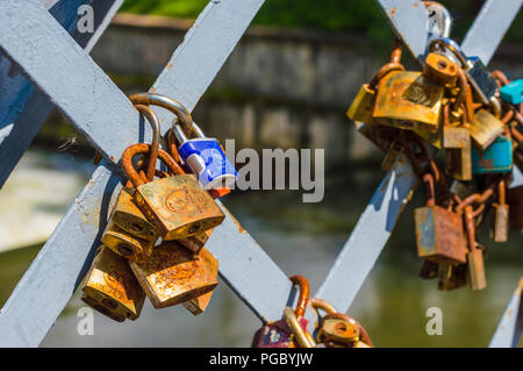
Operator: distance from camera to the blue padlock near 206,158? Answer in inches. Leave out the unit.
Robot: 27.7
Operator: distance from camera to the padlock near 172,199? Answer in inches. Leave out the unit.
Robot: 26.6
Operator: distance from camera to the padlock shackle near 155,138? Answer in inches. Leave out the unit.
Robot: 27.4
Operator: What's the overall length of the padlock shackle near 155,138? Answer in inches. Leave out the unit.
Robot: 1.8
Operator: wondering how long the padlock near 172,199 is
Answer in inches. Leave out the unit.
Robot: 2.8
